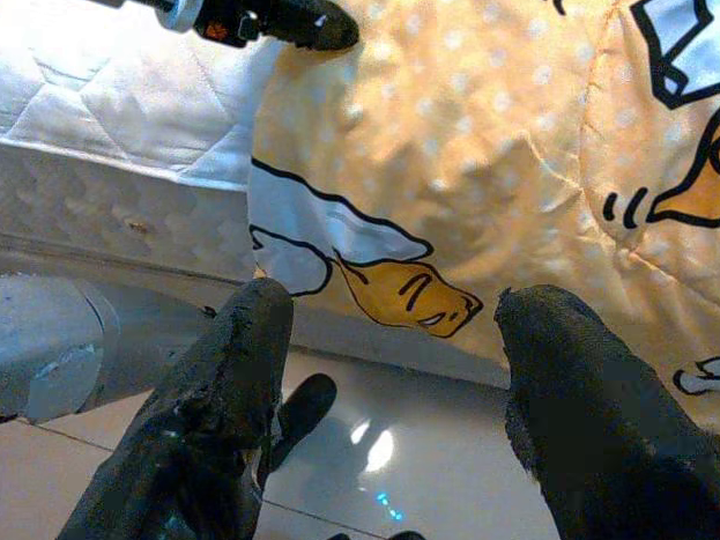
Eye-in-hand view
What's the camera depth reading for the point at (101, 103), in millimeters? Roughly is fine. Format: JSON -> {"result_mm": 397}
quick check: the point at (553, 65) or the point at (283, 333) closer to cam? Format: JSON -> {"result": "point at (283, 333)"}
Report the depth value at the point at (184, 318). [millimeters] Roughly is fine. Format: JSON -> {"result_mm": 393}
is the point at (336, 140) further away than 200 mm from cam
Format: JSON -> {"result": true}
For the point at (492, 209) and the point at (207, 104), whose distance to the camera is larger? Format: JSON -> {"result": "point at (207, 104)"}
